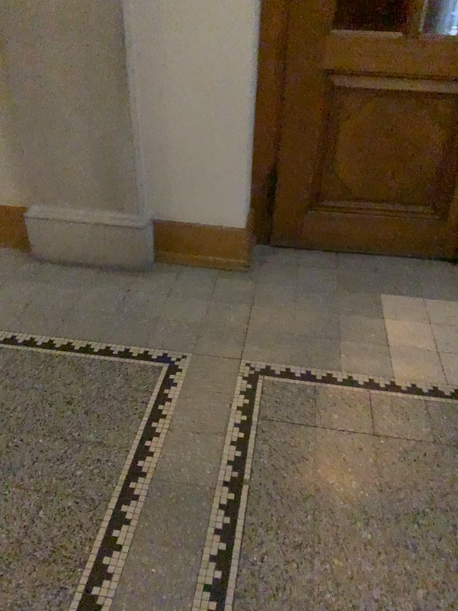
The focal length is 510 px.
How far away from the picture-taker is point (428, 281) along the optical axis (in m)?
2.61

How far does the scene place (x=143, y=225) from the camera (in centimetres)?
248

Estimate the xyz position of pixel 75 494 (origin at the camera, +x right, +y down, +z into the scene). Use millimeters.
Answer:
(-462, 568, 1550)

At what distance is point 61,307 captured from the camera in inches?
92.4

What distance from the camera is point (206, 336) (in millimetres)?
2195

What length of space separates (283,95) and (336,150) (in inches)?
14.9

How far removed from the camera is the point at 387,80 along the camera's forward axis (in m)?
2.31

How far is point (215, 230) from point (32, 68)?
107cm

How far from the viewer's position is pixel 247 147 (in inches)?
94.2

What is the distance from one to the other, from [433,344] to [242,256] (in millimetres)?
1001

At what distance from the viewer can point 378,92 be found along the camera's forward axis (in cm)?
234

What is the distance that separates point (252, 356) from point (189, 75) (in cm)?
122

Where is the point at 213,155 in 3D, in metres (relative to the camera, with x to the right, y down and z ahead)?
(-0.07, -0.70, 2.37)

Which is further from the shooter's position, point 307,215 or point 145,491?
point 307,215

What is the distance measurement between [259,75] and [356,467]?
1737 millimetres

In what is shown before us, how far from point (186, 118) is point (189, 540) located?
1.71 m

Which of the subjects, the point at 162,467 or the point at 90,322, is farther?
the point at 90,322

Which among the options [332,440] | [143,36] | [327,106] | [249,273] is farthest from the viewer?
[249,273]

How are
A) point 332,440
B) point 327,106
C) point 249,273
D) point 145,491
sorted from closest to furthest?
point 145,491, point 332,440, point 327,106, point 249,273

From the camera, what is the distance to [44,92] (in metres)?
2.19

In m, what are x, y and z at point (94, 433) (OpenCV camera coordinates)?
(-0.46, 0.44, 1.75)

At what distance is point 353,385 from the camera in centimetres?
197

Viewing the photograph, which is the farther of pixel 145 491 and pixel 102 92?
pixel 102 92
